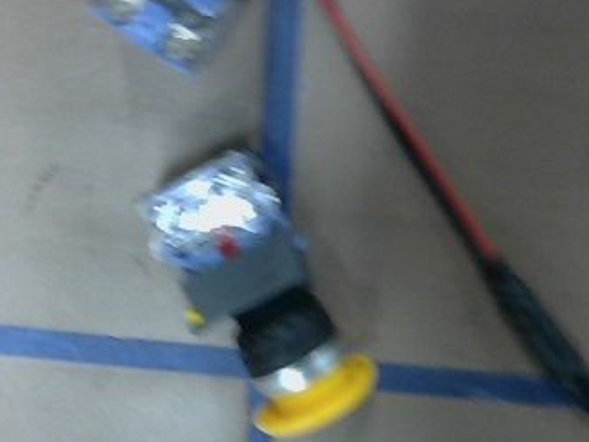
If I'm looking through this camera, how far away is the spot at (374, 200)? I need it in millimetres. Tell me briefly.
About 254 mm.
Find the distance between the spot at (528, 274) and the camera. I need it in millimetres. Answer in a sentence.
It's roughly 257 mm from the lens.
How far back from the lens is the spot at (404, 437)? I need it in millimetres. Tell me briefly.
Around 269 mm.
